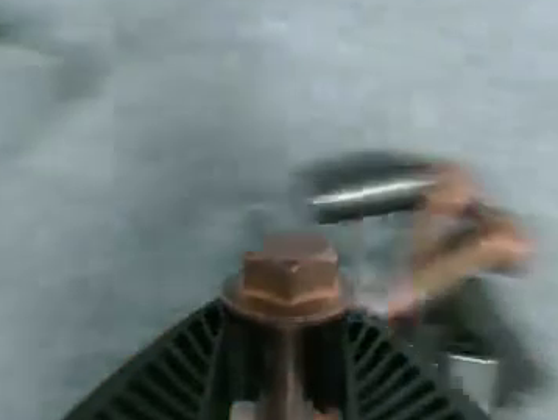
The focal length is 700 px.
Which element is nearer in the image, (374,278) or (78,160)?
(374,278)

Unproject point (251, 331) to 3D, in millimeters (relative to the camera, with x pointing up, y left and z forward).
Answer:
(-20, 4, 120)

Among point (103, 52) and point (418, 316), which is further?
point (103, 52)

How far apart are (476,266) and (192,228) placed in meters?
0.09

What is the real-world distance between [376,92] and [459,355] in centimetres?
9.3

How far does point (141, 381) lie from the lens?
101mm

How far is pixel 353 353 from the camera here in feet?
0.36

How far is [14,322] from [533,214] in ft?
0.52

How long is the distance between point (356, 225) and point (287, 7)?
0.298 ft

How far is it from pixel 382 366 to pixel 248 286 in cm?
2.8

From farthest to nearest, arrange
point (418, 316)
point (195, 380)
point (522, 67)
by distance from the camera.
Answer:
point (522, 67), point (418, 316), point (195, 380)

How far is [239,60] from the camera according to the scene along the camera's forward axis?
0.25m

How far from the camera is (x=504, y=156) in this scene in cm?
22.2

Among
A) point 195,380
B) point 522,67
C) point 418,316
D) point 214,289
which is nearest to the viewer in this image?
point 195,380

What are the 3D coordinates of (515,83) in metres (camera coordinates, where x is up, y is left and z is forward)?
(0.043, -0.081, 0.233)

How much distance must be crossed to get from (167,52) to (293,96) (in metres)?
0.05

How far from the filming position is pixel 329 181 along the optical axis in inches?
8.17

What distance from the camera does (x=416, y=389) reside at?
101 mm

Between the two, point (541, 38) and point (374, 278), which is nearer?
point (374, 278)

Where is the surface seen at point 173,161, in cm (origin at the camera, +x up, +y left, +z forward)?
(1.6, 3.4, 23.2)

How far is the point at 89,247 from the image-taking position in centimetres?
22.2

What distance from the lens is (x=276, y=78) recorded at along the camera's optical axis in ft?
0.80

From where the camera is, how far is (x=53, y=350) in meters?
0.21
